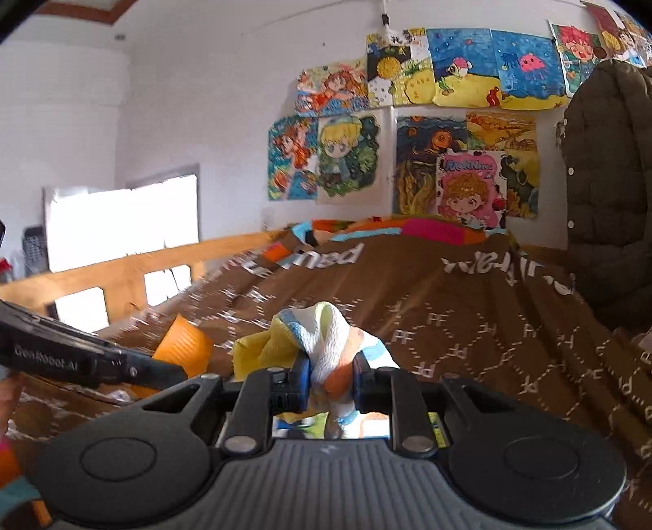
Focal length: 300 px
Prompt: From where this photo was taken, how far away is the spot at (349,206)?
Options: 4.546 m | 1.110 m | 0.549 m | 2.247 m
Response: 1.110 m

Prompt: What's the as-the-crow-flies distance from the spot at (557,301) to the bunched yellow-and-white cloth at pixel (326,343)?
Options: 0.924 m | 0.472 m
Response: 0.472 m

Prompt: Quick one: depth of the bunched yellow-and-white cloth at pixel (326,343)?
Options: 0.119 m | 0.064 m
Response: 0.119 m

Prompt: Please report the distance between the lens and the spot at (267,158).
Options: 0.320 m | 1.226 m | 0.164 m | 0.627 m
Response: 1.226 m

